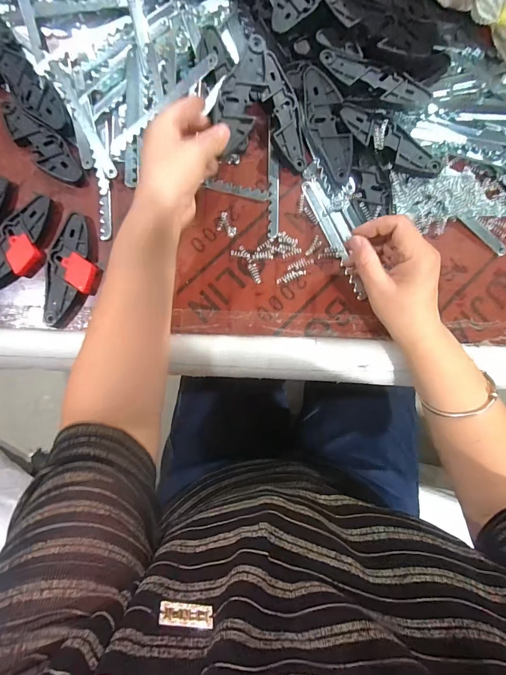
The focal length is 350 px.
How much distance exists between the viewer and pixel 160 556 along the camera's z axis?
0.203m

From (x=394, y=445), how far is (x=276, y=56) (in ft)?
1.667

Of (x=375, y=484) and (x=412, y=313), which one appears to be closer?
(x=412, y=313)

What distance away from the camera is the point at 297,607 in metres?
0.209

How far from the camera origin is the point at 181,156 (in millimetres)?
288

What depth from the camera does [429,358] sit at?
332 millimetres

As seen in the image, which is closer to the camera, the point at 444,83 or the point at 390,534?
the point at 390,534

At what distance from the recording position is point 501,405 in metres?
0.327

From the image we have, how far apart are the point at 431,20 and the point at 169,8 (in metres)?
0.284

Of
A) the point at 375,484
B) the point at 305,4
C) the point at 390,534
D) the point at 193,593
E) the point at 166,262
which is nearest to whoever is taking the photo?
the point at 193,593

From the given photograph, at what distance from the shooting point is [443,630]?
196mm

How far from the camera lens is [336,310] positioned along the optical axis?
0.386 m

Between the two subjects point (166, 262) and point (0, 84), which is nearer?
point (166, 262)

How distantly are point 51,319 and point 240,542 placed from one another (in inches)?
11.56

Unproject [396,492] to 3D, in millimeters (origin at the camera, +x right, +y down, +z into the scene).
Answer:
(193, 208, 470)

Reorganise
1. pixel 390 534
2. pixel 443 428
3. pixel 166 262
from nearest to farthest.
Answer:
1. pixel 390 534
2. pixel 166 262
3. pixel 443 428

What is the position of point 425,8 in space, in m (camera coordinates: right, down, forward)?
(0.184, -0.350, 0.373)

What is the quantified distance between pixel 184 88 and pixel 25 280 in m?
0.271

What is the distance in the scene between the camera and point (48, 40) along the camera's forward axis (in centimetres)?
41.2

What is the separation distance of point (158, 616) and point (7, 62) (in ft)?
1.806

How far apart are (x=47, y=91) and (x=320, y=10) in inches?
12.31

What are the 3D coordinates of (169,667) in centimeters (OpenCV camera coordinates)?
(-3.8, 14.8, 15.8)

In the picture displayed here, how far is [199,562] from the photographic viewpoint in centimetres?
20.5
